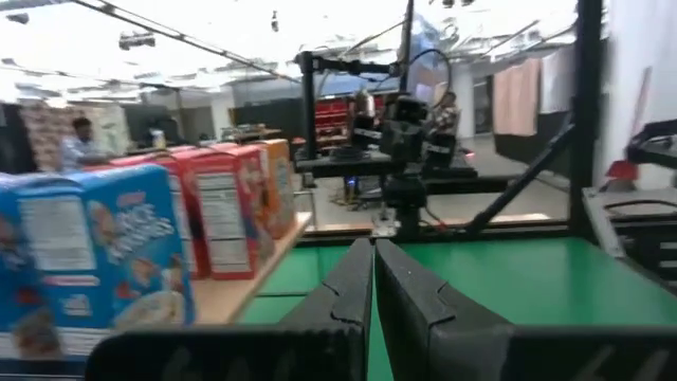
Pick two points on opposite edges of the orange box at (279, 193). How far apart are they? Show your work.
Physical size: about 12.2 cm
Opposite edges: (272, 140), (285, 233)
Size in pixels = sqrt((285 - 272)^2 + (233 - 140)^2) = 94 px
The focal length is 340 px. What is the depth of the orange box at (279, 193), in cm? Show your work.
Distance from the camera = focal length * physical size / size in pixels = 340 * 12.2 / 94 = 44.1 cm
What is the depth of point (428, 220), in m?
0.868
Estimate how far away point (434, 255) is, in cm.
70.8
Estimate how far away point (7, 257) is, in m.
0.198
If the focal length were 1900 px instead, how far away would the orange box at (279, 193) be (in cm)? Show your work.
Distance from the camera = focal length * physical size / size in pixels = 1900 * 12.2 / 94 = 246.6 cm
